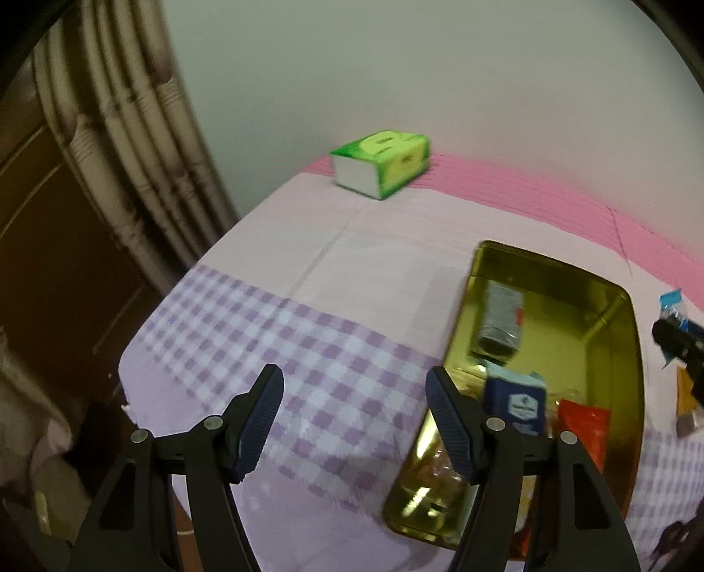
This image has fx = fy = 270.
**Question:** Distance of the tray @ x=550, y=264 from the lens? I need it in centimetres.
**Answer:** The tray @ x=550, y=264 sits about 19.8 centimeters away.

**Question:** Distance between the tray @ x=550, y=264 and the green tissue pack @ x=381, y=163 please
I need it in centimetres.
**Answer:** I'd say 23.9 centimeters.

**Question:** How much farther from the camera is the spot at x=268, y=71 than the spot at x=256, y=329? I need it in centimetres.
**Answer:** Just about 18.9 centimeters.

**Question:** Checking: how far is the green tissue pack @ x=381, y=163 from my camera right now? I need it in centimetres.
**Answer:** 32.3 centimeters or so.

**Question:** Tell me how far into the scene the spot at x=352, y=414 sits, measured from the camera. I need it in centimetres.
**Answer:** 18.8 centimeters.

